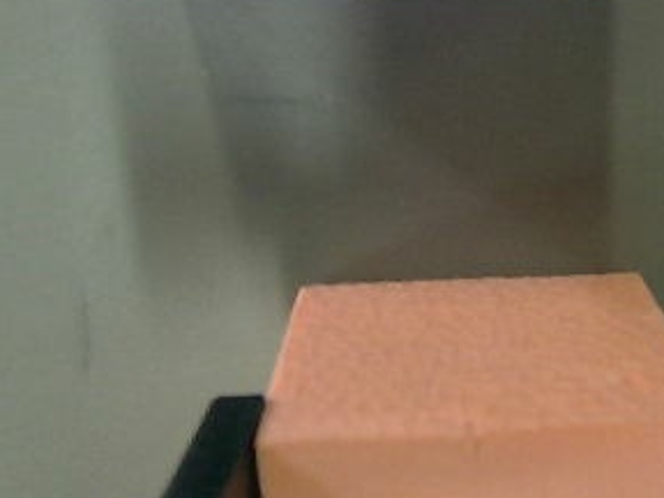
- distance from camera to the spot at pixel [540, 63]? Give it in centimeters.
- About 17.9 cm.
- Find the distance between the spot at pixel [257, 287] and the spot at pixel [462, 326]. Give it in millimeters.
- Best guess: 42 mm.
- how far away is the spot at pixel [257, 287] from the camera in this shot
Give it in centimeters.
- Roughly 19.5 cm.
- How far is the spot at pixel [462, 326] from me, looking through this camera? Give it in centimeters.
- The spot at pixel [462, 326] sits about 16.9 cm away.
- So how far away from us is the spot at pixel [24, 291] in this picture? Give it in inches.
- Approximately 7.8 in.
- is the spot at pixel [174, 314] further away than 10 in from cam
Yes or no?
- No
